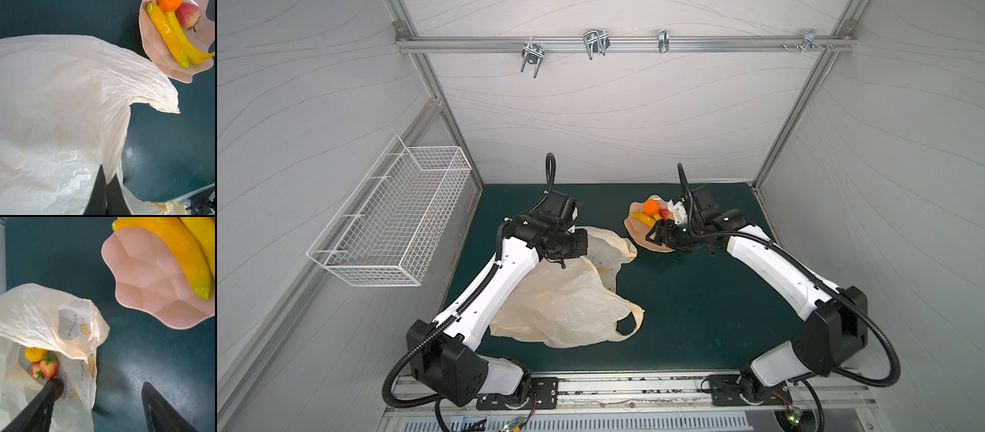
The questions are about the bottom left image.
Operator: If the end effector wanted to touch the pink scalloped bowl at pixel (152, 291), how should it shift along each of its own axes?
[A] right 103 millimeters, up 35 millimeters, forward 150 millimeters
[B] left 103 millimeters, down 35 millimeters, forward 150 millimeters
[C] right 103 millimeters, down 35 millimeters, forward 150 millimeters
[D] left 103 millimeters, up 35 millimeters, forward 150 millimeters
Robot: A
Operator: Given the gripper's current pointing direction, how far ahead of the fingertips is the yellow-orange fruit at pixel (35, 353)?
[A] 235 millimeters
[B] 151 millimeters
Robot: A
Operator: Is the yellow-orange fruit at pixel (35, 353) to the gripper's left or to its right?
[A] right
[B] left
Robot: B
